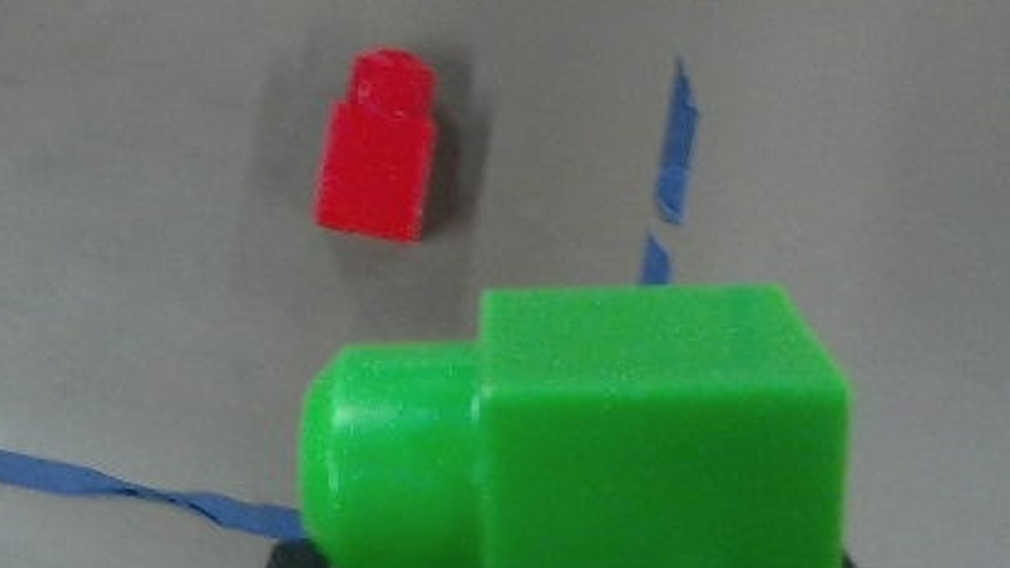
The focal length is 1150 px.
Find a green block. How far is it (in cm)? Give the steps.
Location: (606, 477)
Endpoints: (309, 530), (838, 530)
Apparent span = 838 - 309 = 529 px
Physical span: about 5.6 cm
Distance = focal length * physical span / apparent span = 1150 * 5.6 / 529 = 12.2 cm
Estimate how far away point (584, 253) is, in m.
0.375
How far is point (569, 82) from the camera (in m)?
0.378
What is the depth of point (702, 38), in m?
0.381
